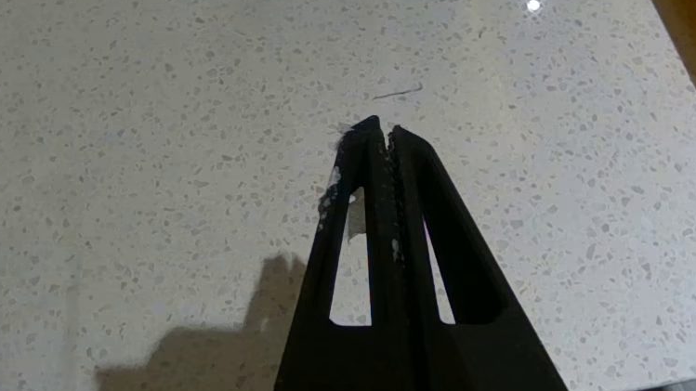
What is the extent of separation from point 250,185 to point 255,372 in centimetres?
8.3

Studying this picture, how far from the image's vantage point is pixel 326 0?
1.043 feet

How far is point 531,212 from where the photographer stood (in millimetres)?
273

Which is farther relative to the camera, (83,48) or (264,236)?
(83,48)

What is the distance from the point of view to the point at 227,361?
0.807 ft

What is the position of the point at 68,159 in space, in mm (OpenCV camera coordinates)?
(-132, -17, 280)

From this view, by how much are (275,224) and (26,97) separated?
0.472ft

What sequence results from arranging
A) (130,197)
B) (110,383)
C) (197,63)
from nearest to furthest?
(110,383), (130,197), (197,63)

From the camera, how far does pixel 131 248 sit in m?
0.26

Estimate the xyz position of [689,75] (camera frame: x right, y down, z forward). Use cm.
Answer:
(17.0, -6.0, 30.2)

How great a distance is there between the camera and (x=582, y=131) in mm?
289

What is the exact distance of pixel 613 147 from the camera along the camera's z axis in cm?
28.6

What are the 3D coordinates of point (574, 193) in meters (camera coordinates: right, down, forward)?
(0.102, -0.001, 0.277)

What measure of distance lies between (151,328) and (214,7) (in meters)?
0.17

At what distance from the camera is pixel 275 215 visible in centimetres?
27.0

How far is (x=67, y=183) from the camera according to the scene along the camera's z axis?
0.28 m

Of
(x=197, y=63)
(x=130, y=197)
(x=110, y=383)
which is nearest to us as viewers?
(x=110, y=383)

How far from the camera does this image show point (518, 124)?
0.29 meters

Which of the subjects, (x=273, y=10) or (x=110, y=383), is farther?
(x=273, y=10)

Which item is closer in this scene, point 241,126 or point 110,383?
point 110,383

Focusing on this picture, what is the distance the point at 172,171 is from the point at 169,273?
0.160 feet

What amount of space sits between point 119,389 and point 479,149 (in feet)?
0.61

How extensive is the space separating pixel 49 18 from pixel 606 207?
294mm
